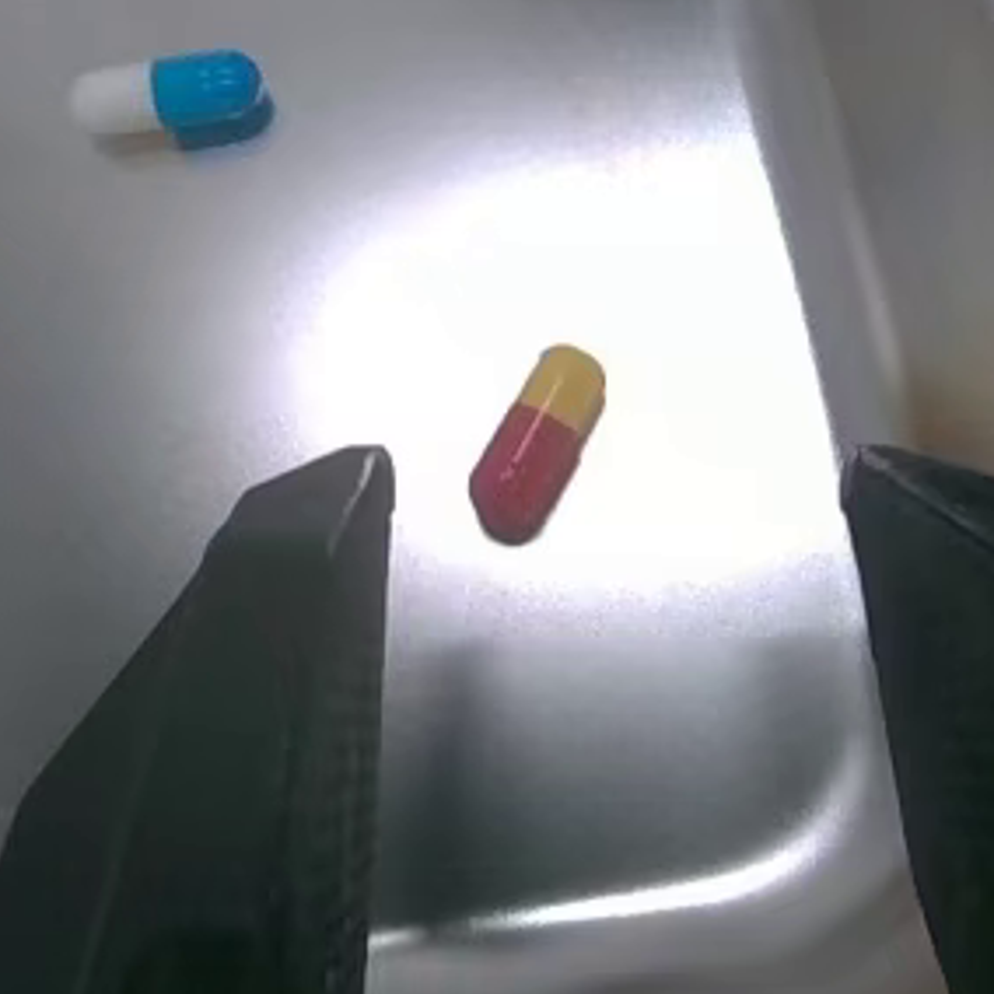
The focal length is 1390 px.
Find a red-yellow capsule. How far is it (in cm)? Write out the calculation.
Pixel: (537, 435)
Edge pixels: (486, 537), (591, 355)
Size in pixels = √((591 - 486)² + (537 - 355)²) = 210 px
Real size ≈ 2.0 cm
Depth = focal length · real size / size in pixels = 1390 · 2.0 / 210 = 13.2 cm
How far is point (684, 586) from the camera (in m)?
0.13
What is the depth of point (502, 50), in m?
0.15
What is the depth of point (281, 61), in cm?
15.0
